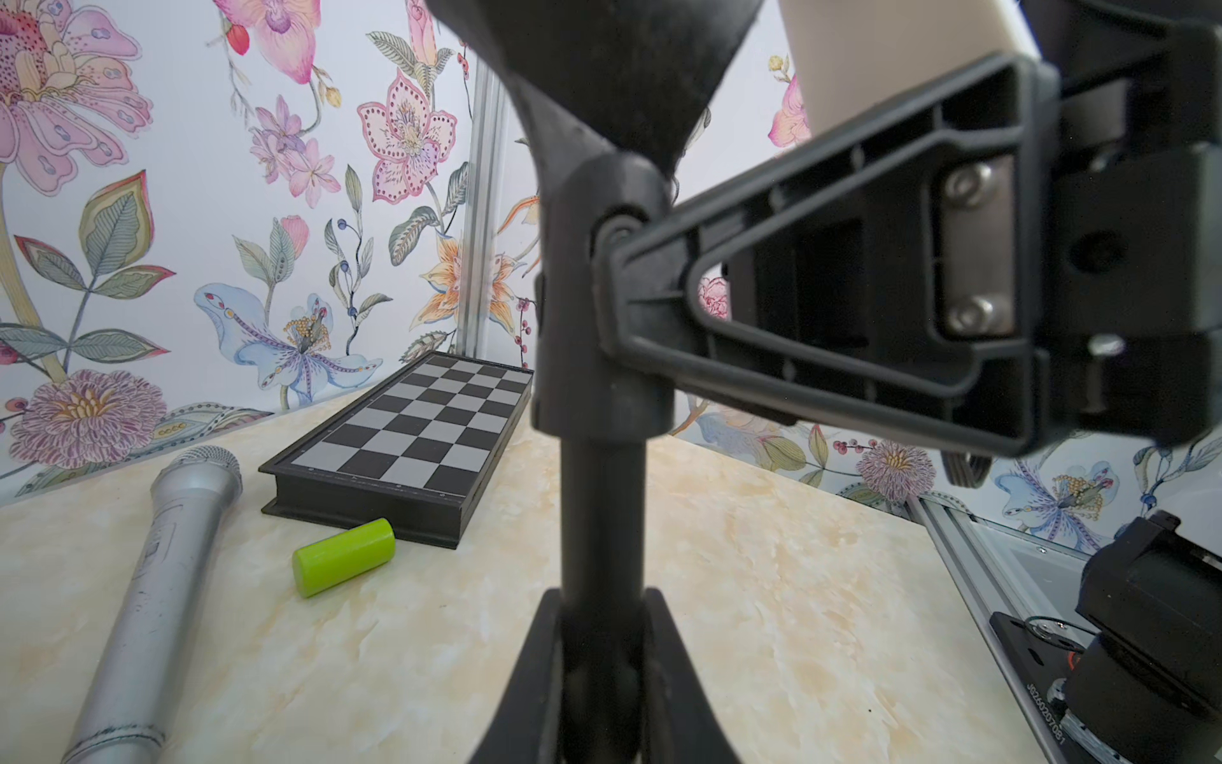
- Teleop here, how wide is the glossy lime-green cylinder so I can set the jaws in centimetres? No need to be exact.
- Approximately 3 cm.
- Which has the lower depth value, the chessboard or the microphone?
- The microphone is the nearer one.
